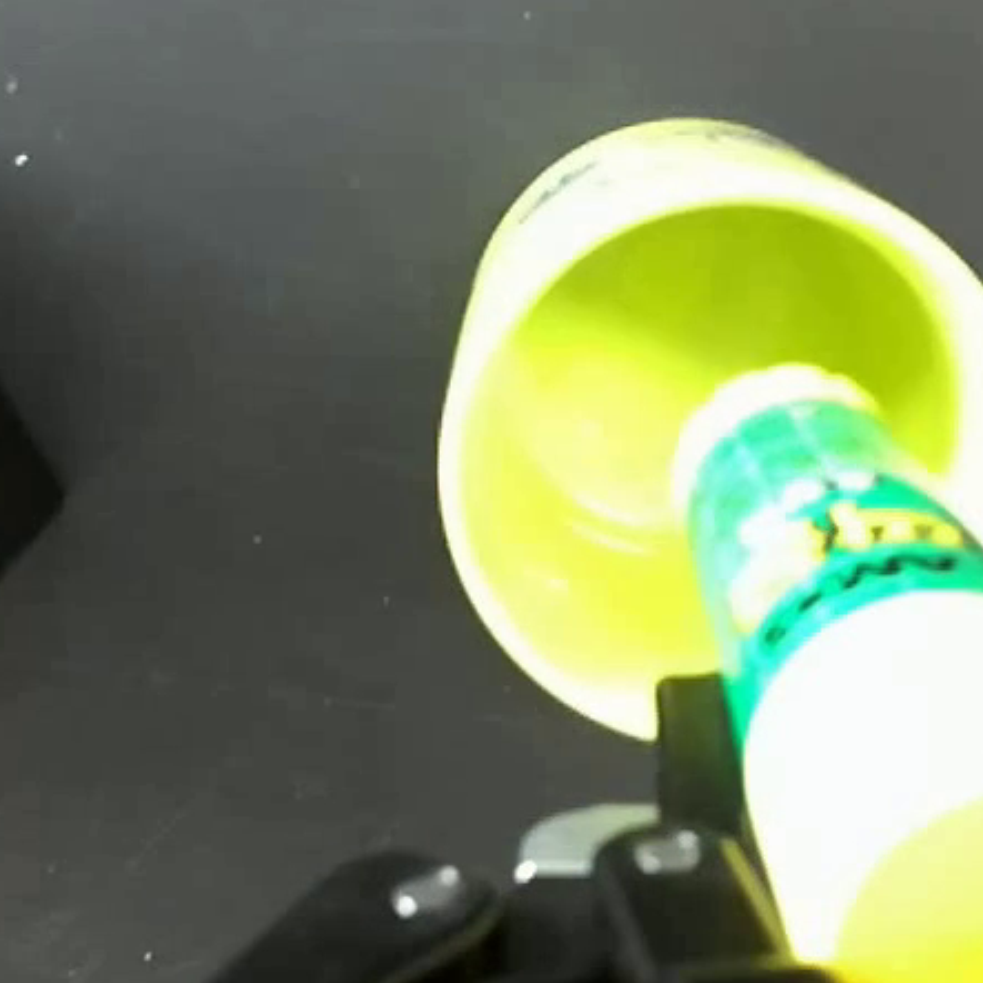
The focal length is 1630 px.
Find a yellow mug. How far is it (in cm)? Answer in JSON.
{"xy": [695, 260], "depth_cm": 27.0}
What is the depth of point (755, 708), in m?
0.143
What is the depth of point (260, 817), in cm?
36.5
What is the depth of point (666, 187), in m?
0.223
